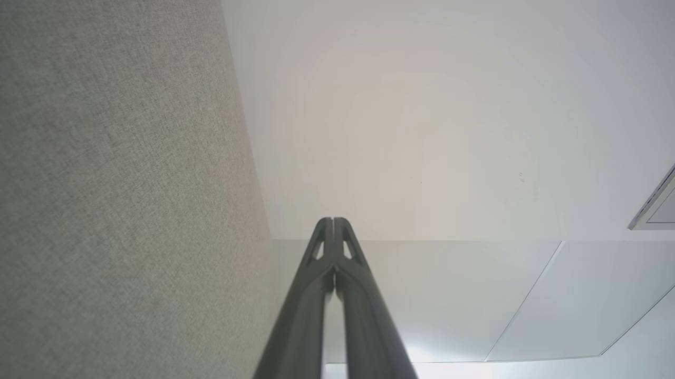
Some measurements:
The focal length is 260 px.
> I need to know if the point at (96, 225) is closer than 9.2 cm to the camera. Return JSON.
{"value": false}
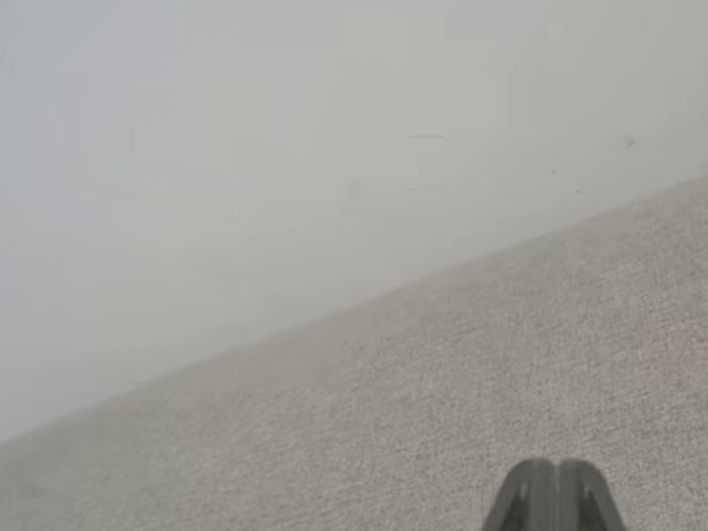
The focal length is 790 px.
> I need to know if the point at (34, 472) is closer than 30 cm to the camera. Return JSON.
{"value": false}
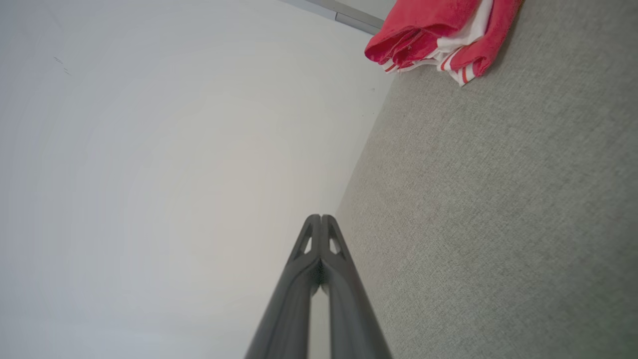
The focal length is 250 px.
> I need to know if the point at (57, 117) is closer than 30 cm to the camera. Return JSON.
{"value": false}
